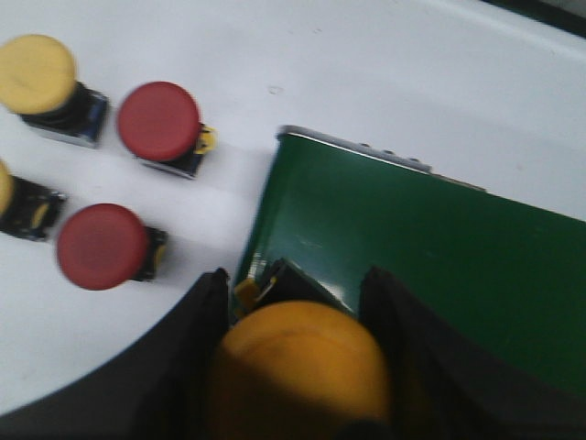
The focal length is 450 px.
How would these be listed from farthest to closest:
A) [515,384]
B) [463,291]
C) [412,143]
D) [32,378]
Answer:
[412,143] → [32,378] → [463,291] → [515,384]

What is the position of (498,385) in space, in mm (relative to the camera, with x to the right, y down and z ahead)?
(31, 28, 69)

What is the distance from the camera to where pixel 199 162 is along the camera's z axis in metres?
0.267

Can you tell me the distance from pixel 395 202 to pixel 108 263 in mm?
137

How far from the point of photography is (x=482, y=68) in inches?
12.83

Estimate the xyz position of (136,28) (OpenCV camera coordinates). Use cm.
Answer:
(-10.1, -11.0, 29.2)

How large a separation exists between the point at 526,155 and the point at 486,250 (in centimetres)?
12.5

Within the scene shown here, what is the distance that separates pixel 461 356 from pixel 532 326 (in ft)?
0.582

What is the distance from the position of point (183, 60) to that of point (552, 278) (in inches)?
9.84

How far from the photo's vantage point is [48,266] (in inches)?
10.35

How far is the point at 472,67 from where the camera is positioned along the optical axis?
32.5 cm

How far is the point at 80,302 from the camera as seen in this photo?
262 mm

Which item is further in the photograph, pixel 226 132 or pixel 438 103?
pixel 438 103

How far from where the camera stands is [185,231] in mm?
277

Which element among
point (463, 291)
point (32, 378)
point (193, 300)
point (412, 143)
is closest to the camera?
point (193, 300)

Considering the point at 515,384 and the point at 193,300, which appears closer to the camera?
the point at 515,384

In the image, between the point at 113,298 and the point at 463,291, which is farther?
the point at 113,298

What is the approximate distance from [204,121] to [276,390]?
0.738 feet

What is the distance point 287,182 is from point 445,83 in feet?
0.542

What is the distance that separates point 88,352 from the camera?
25.9cm

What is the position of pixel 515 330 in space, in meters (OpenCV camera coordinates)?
(0.110, 0.065, 0.226)

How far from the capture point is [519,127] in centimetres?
32.3

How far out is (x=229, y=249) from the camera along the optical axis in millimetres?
279
